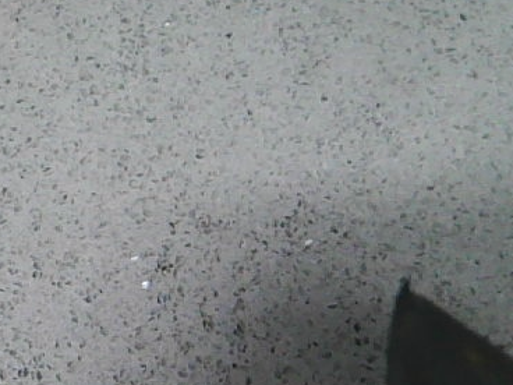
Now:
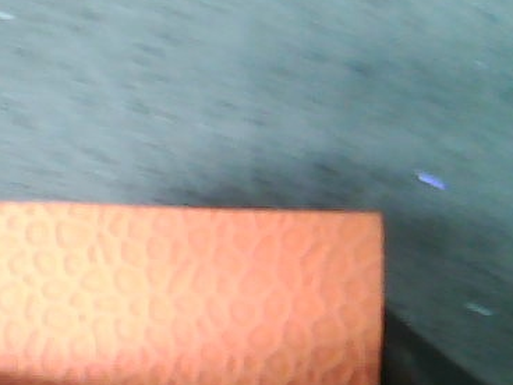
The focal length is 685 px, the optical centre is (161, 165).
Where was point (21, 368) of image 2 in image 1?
moved
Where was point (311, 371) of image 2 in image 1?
moved
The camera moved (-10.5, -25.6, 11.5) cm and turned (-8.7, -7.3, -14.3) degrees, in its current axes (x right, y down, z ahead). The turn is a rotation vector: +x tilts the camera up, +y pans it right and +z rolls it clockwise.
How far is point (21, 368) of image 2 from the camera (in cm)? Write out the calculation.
Match in image 1: it moved, so can't triangulate
Depth by eye ≈ 8.9 cm
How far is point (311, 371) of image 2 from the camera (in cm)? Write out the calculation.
Match in image 1: it moved, so can't triangulate
Depth by eye ≈ 9.1 cm
